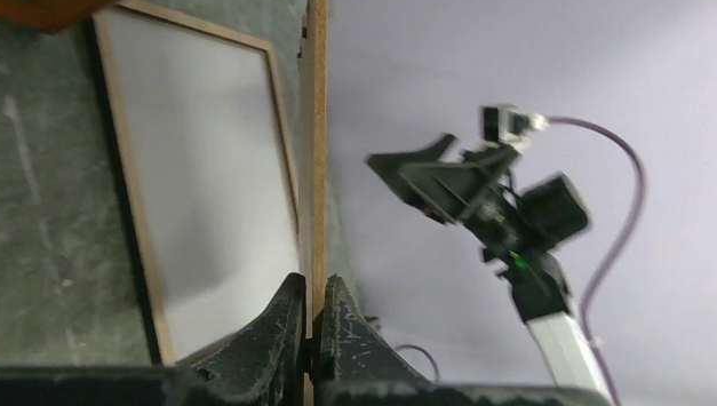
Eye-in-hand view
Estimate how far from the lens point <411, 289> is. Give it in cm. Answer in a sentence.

In camera coordinates, point <411, 289> has a depth of 101.7 centimeters.

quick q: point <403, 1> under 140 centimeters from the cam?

Yep

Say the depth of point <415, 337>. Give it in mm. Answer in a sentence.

Point <415, 337> appears at a camera distance of 1029 millimeters.

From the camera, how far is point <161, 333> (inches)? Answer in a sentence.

Seen from the camera, point <161, 333> lies at a depth of 20.5 inches.

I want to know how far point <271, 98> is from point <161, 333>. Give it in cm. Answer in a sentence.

Going straight from point <271, 98> to point <161, 333> covers 43.2 centimeters.

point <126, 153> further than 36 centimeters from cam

Yep

